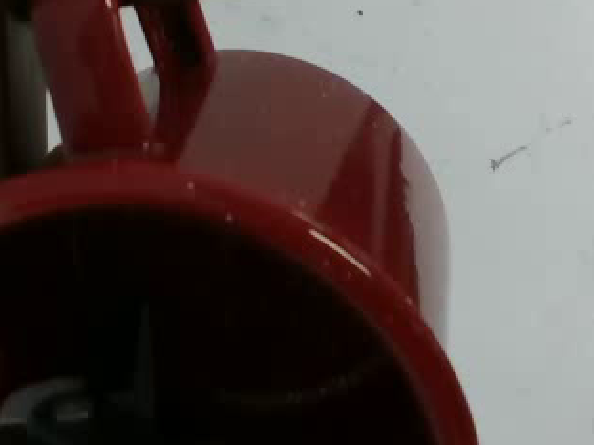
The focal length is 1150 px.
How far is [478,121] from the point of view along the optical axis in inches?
20.80

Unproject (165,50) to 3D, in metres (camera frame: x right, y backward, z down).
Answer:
(-0.025, -0.215, -0.032)

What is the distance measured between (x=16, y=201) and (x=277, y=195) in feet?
0.120

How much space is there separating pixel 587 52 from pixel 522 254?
0.124m

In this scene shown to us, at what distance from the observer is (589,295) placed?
492 mm

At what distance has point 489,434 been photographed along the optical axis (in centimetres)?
45.3

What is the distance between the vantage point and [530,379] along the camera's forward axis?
467mm

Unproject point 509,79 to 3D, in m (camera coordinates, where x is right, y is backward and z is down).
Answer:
(0.098, -0.544, -0.067)

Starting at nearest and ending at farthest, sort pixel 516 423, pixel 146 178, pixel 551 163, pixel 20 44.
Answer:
pixel 146 178, pixel 20 44, pixel 516 423, pixel 551 163

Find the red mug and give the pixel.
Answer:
(228,289)

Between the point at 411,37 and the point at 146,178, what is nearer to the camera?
the point at 146,178

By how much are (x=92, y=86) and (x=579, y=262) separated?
1.187 feet

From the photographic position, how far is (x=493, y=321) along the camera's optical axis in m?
0.477

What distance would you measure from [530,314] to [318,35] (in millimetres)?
161

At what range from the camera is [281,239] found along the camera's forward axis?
0.158 meters

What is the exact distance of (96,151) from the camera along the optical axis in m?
0.172

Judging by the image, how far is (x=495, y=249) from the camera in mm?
495

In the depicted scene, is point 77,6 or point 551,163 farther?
point 551,163
